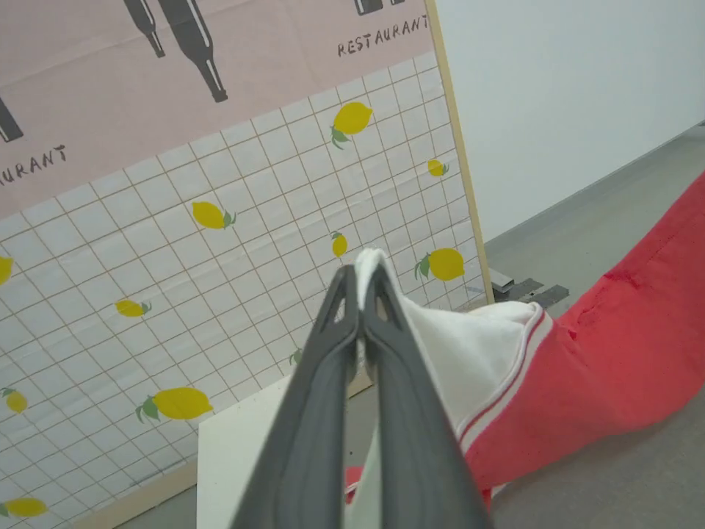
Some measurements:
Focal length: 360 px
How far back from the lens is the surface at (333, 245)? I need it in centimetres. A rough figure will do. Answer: 65 centimetres
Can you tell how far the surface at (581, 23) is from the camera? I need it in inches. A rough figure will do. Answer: 34 inches
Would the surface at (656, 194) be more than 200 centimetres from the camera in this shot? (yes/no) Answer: no
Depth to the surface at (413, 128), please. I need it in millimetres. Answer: 634 millimetres
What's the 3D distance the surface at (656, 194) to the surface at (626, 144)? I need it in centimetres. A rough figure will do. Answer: 18 centimetres
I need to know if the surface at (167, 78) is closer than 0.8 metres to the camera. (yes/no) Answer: yes
